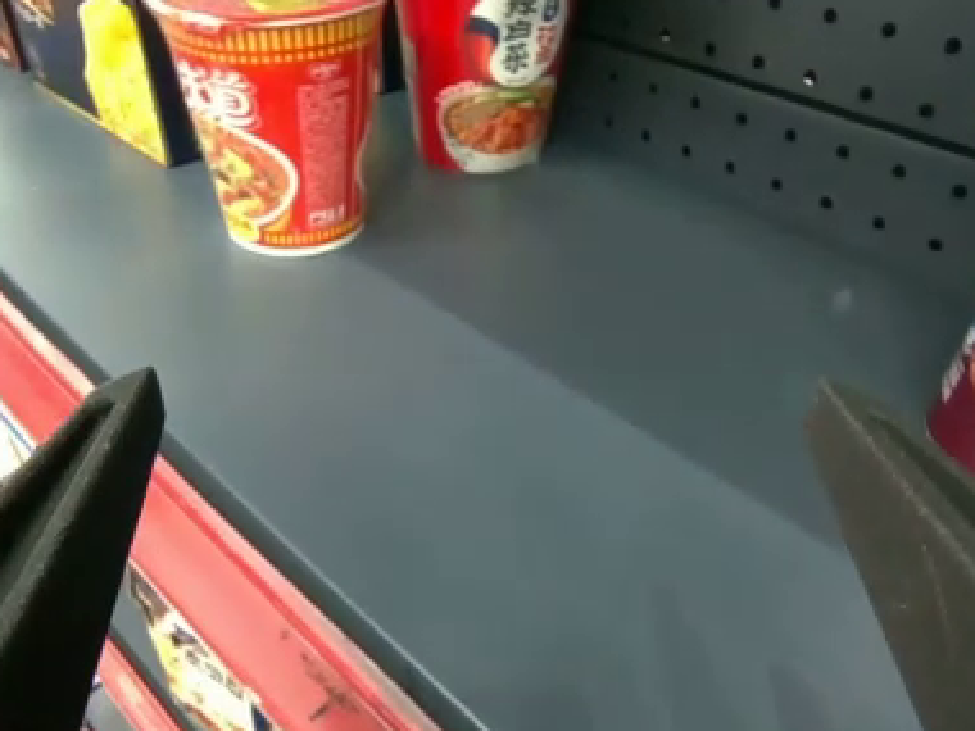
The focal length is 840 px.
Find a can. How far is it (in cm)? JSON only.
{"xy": [481, 11], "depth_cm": 40.6}
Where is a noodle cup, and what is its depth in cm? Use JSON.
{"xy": [270, 26], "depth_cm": 32.5}
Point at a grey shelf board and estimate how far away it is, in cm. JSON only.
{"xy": [488, 401], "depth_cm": 32.8}
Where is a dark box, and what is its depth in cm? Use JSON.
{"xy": [88, 32], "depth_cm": 44.6}
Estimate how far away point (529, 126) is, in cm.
45.8
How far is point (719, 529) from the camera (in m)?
0.28
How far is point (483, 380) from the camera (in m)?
0.34
